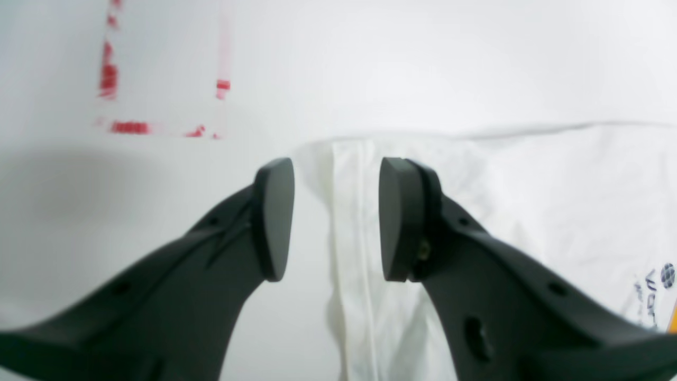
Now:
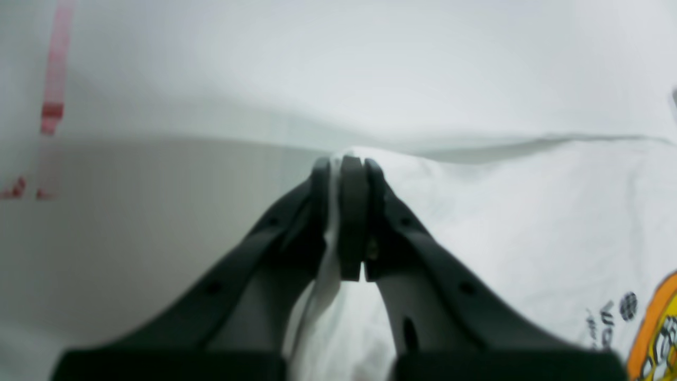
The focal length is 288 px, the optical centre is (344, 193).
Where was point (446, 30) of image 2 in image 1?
[496, 27]
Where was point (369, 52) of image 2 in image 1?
[435, 44]
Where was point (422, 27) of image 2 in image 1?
[476, 25]
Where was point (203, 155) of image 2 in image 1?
[317, 116]
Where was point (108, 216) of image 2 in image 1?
[255, 155]
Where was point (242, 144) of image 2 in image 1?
[343, 109]
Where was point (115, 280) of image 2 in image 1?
hidden
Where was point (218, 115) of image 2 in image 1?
[327, 89]
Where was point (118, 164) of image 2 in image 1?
[262, 120]
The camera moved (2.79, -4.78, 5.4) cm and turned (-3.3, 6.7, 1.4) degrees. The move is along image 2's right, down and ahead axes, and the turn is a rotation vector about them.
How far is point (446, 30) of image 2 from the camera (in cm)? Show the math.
Same point in image 1: (496, 27)
Lens distortion: small
Without the rotation = (496, 27) rotated by (3.3, -6.7, -1.4) degrees = (456, 10)
Disparity in y = 10 − 30 = -20 px
Pixels from centre = 10 − 193 = -183 px
Depth = (focal length × move down − pixels from centre × move ahead) ÷ disparity = (288 × (-4.78) − (-183) × 5.4) ÷ (-20) = (-1376.64 − (-988.2)) ÷ (-20) = -388.44 ÷ (-20) = 19.4 cm
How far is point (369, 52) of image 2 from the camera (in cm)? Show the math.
Same point in image 1: (435, 44)
Lens distortion: small
Without the rotation = (435, 44) rotated by (3.3, -6.7, -1.4) degrees = (398, 25)
Disparity in x = 398 − 369 = 29 px
Pixels from centre = 398 − 344 = 54 px
Depth = (focal length × move right − pixels from centre × move ahead) ÷ disparity = (288 × 2.79 − 54 × 5.4) ÷ 29 = (803.52 − 291.6) ÷ 29 = 511.92 ÷ 29 = 17.7 cm
